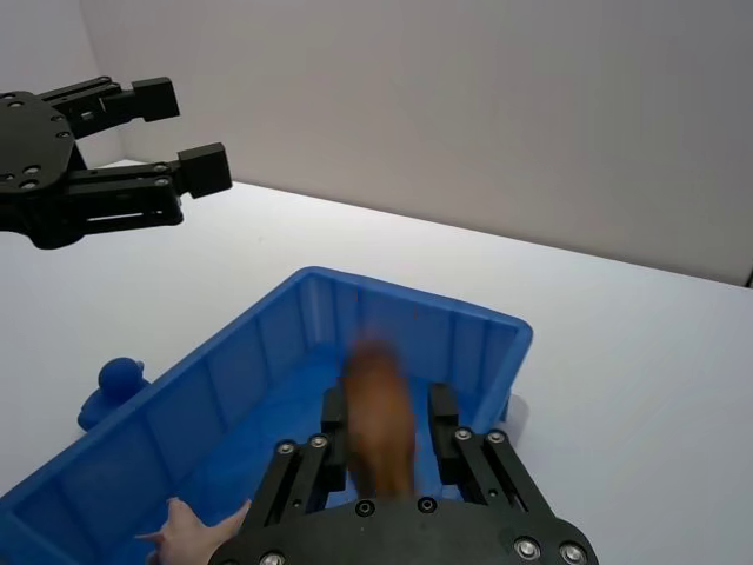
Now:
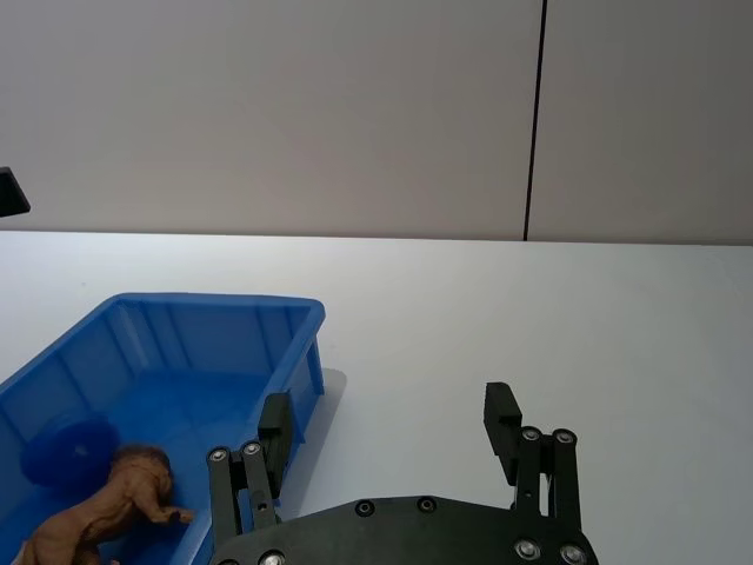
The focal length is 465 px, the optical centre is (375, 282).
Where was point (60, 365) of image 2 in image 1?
[255, 326]
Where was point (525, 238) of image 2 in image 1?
[747, 283]
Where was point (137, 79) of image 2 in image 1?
[348, 44]
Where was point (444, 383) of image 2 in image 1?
[647, 445]
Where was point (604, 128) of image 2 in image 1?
out of view
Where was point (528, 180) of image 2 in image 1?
out of view
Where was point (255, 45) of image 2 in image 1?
[482, 20]
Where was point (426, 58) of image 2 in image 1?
[686, 54]
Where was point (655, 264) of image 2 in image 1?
out of view
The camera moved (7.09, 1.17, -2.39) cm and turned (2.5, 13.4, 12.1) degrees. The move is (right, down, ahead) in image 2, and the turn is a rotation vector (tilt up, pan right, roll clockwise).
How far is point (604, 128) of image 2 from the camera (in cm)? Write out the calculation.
Same point in image 1: out of view, so can't triangulate
Estimated depth ≈ 46.6 cm
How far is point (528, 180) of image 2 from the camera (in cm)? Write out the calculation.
Same point in image 1: out of view, so can't triangulate
Estimated depth ≈ 51.0 cm
